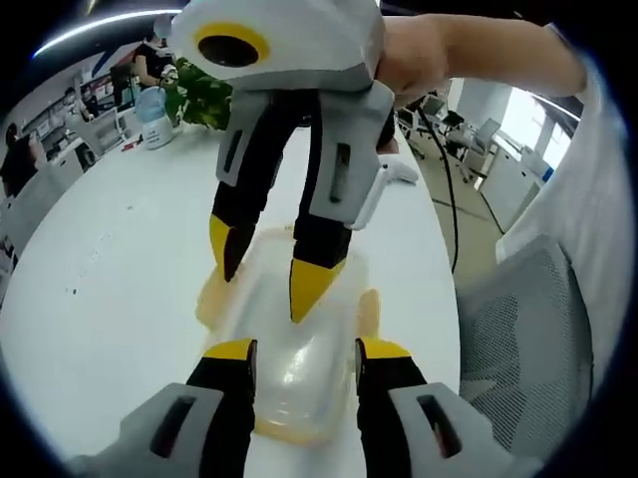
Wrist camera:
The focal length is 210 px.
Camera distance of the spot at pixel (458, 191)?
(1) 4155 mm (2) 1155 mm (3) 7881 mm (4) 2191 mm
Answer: (4)
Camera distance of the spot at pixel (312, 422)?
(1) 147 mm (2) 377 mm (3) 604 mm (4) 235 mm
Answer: (1)
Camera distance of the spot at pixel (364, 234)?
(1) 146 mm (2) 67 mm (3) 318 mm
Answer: (3)
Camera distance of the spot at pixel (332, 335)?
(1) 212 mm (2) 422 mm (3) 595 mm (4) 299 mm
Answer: (1)
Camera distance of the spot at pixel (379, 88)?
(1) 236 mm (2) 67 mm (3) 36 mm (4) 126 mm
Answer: (2)
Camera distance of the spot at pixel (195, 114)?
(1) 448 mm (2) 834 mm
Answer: (1)
